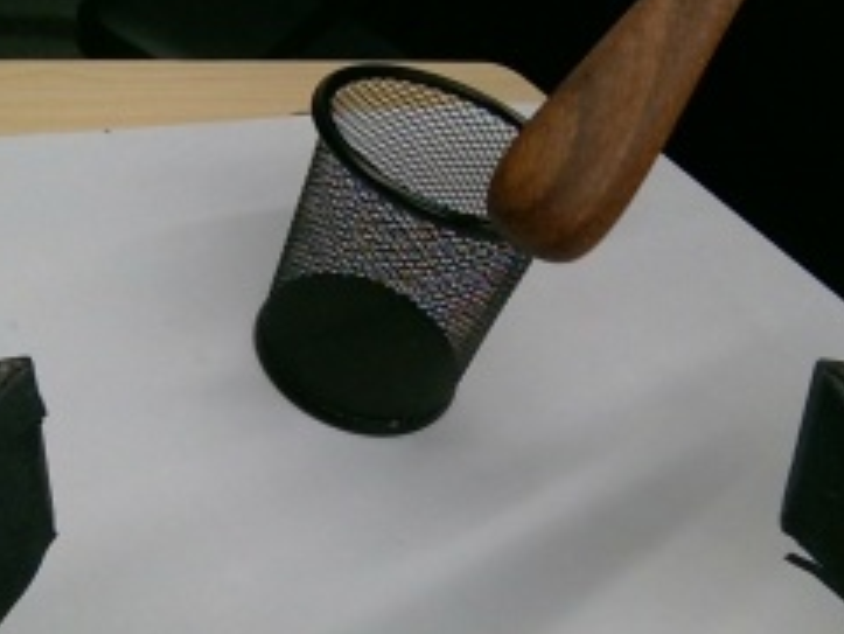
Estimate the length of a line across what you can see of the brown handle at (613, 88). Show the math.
Physical size: about 2.5 cm
Edges: (581, 64), (670, 132)
Size in pixels = sqrt((670 - 581)^2 + (132 - 64)^2) = 112 px
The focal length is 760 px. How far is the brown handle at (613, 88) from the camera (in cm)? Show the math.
Distance = focal length * physical size / size in pixels = 760 * 2.5 / 112 = 17.0 cm
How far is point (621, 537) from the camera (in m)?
0.286
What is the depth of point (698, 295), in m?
0.433
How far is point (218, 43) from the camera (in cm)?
93.0
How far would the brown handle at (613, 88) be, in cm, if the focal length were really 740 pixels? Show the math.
Distance = focal length * physical size / size in pixels = 740 * 2.5 / 112 = 16.5 cm
